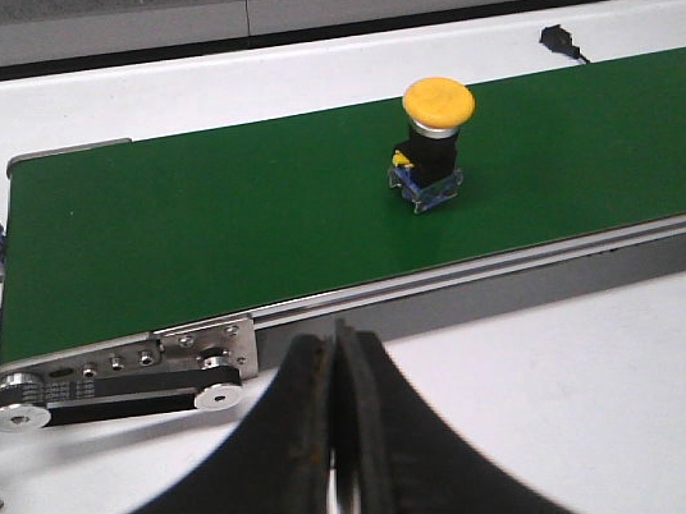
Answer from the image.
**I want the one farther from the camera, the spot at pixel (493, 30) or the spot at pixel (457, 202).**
the spot at pixel (493, 30)

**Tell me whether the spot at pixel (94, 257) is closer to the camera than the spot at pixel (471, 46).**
yes

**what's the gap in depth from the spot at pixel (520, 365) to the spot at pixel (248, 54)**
18.3 centimeters

